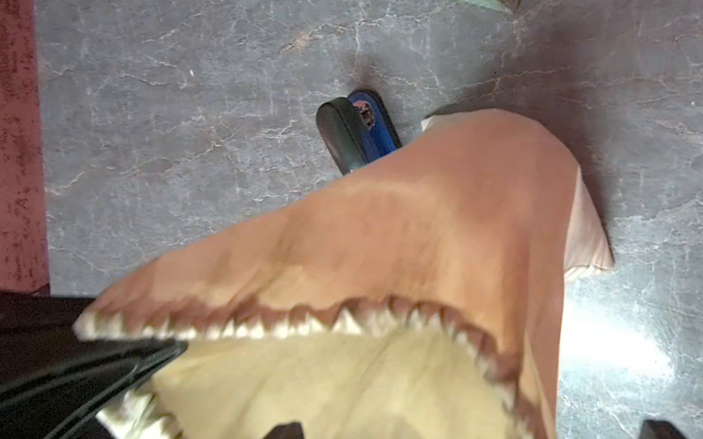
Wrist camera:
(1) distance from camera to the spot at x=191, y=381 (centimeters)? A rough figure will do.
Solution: About 18 centimeters.
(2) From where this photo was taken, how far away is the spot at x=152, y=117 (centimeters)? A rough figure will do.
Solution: About 58 centimeters.
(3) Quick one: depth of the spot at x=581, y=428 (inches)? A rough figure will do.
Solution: About 15 inches.
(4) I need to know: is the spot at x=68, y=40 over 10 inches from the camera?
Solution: Yep.
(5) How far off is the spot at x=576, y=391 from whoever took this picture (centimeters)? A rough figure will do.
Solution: About 38 centimeters.
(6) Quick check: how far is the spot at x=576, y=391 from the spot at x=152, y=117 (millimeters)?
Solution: About 517 millimeters.
